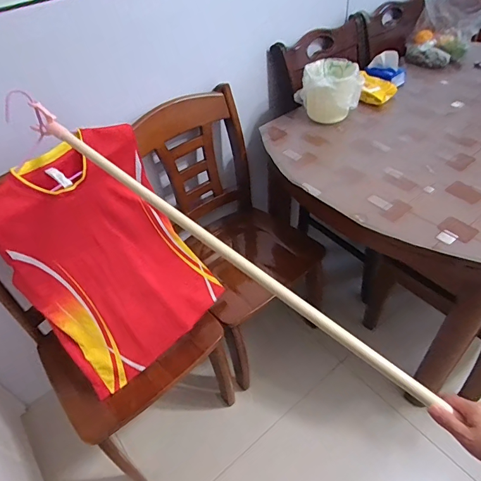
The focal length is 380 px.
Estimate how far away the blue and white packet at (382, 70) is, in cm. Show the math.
Edges: (366, 67), (404, 83)
Actual size ~ 14.8 cm
Size in pixels = sqrt((404 - 366)**2 + (83 - 67)**2) = 41 px
Distance = focal length * actual size / size in pixels = 380 * 14.8 / 41 = 137.2 cm
